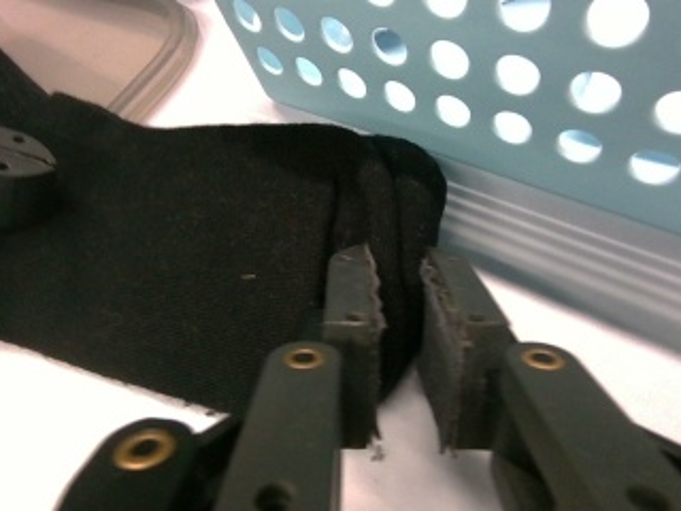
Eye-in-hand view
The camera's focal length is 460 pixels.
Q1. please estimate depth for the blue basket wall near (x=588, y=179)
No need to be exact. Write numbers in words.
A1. Ten centimetres.

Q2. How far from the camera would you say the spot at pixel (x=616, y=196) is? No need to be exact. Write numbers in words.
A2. Ten centimetres.

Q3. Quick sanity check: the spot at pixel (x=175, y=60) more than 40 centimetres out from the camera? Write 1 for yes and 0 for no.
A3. 0

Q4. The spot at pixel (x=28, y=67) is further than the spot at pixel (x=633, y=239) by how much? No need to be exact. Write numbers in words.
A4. Ten centimetres.

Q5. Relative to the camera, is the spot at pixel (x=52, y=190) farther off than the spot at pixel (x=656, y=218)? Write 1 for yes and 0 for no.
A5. 1

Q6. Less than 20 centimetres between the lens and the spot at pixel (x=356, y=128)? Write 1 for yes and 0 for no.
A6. 1

